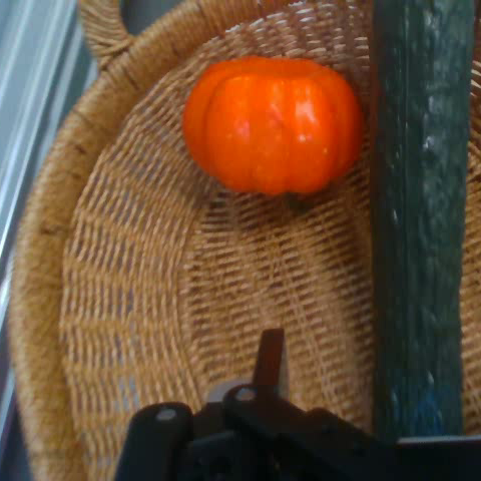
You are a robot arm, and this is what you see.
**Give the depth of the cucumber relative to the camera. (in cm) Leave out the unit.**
22.2

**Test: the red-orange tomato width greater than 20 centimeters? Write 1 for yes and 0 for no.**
0

